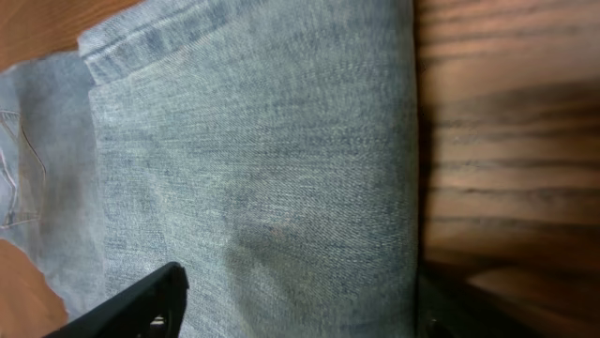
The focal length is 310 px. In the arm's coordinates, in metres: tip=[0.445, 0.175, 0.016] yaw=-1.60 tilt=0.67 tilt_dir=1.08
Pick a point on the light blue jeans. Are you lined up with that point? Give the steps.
Light blue jeans: at (238, 137)
Going straight down, the gripper lands at: (338, 250)
Gap right in the picture ≈ -0.031 m
Gap up in the picture ≈ 0.042 m
Picture right, in the arm's axes = (cos(yaw), sin(yaw)) = (cos(-1.60), sin(-1.60)) = (-0.029, -1.000)
Picture up, in the arm's axes = (-sin(yaw), cos(yaw)) = (1.000, -0.029)
Move = gap right · picture right + gap up · picture up = -0.031 · (-0.029, -1.000) + 0.042 · (1.000, -0.029) = (0.043, 0.030) m
Goal = tip + move = (0.445, 0.175) + (0.043, 0.030) = (0.488, 0.205) m
Length of the move = √(0.043² + 0.030²) = 0.052 m
Lined up (within 0.02 m)? 0.052 ≥ 0.02, so no
